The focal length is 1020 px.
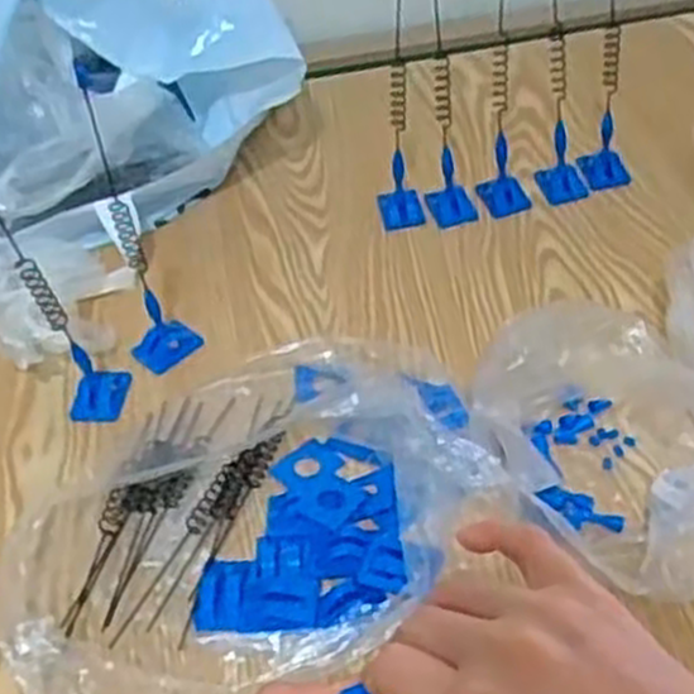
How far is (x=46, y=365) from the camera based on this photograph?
2.523 ft

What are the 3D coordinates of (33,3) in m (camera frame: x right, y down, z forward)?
(-0.246, -0.270, 0.847)

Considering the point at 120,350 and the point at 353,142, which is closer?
the point at 120,350

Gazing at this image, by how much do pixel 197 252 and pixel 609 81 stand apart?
0.353m

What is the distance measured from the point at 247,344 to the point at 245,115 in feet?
0.774

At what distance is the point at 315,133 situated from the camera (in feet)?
3.134

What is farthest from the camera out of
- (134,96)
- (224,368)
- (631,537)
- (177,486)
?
(134,96)

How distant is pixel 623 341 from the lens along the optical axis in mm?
677

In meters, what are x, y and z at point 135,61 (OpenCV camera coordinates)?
(-0.173, -0.234, 0.876)

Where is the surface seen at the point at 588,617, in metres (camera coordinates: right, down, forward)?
(0.076, 0.085, 0.309)

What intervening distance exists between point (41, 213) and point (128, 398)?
163 mm

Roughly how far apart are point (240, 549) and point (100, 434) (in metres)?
0.150

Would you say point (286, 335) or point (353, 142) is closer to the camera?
point (286, 335)

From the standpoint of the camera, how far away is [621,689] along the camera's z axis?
29.1 cm

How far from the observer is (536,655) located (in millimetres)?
294

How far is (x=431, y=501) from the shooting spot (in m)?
0.609

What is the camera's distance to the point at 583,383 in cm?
67.9

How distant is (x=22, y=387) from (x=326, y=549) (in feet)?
0.929

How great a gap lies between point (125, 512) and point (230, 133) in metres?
0.387

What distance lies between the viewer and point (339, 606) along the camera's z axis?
1.901ft

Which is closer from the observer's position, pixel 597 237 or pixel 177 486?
pixel 177 486

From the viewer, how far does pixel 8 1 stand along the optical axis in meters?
0.828

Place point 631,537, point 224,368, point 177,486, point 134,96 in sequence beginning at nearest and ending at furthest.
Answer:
point 631,537
point 177,486
point 224,368
point 134,96
